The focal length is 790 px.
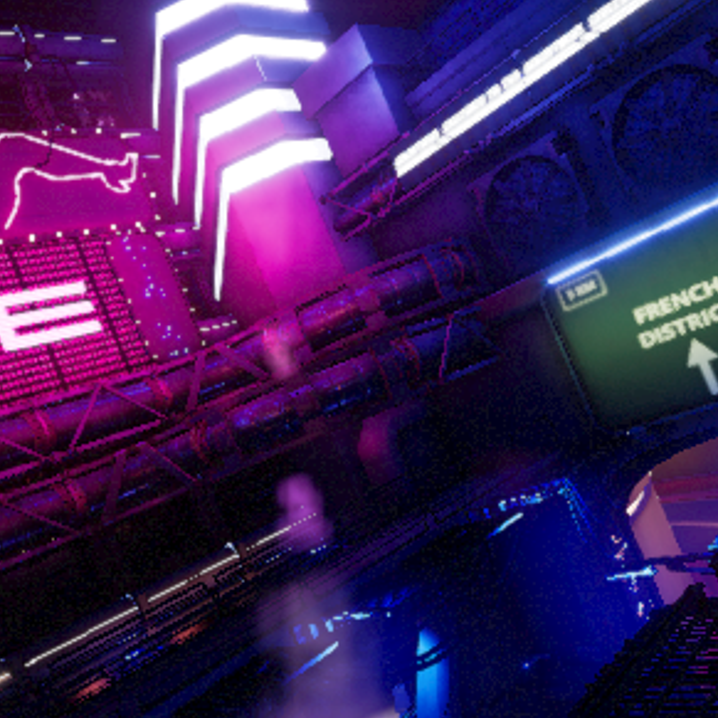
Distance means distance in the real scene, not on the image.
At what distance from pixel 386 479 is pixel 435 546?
775 cm

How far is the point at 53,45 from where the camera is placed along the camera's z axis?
112 feet

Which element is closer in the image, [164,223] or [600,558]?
[600,558]

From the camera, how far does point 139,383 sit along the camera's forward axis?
1144 inches

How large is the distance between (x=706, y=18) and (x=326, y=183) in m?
15.3

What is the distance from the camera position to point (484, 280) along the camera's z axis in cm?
3107

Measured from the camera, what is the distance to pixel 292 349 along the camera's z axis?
2878 centimetres

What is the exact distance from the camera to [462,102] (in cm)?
2933

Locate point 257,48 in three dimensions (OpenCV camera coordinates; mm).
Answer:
(-4640, -13674, 35944)

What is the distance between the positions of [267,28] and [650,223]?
1990cm

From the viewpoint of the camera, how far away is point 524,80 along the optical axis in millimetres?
27763

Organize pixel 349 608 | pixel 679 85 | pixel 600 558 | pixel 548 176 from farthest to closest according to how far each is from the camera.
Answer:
pixel 600 558 → pixel 548 176 → pixel 679 85 → pixel 349 608

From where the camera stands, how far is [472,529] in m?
21.9

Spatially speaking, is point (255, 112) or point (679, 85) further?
point (255, 112)

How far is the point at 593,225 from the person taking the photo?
2902 cm

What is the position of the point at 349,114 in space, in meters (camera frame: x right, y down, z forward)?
(-0.56, -10.08, 33.96)

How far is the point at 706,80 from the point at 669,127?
1.58 m

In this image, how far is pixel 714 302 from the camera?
24189mm

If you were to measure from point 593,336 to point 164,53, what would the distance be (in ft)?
72.8

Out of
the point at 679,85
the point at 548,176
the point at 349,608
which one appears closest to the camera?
the point at 349,608

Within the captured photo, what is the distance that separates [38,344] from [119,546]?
27.1ft

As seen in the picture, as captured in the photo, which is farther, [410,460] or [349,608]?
[410,460]

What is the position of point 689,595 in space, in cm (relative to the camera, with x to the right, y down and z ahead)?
(261, 191, 642)
